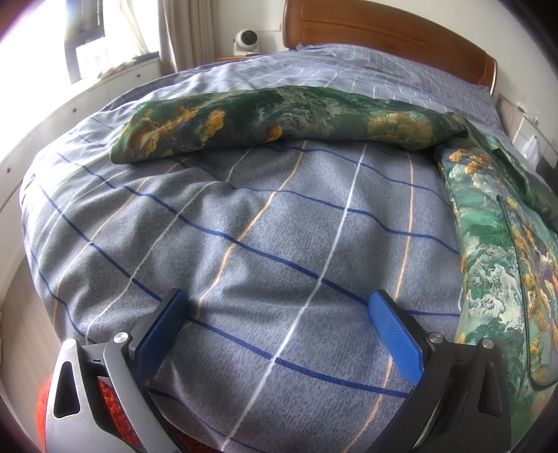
From the viewpoint of this photo, the point at column 434, row 95 is 22.6 inches away.
Out of the point at column 113, row 159 and the point at column 281, row 224, closest to the camera is the point at column 281, row 224.
Comparing the point at column 354, row 204 with the point at column 268, row 179, the object at greater depth is the point at column 268, row 179.
Along the camera's viewing axis, the point at column 362, row 166 is 6.2 inches out.
From the lens, the point at column 163, row 254 is about 4.3 inches away.
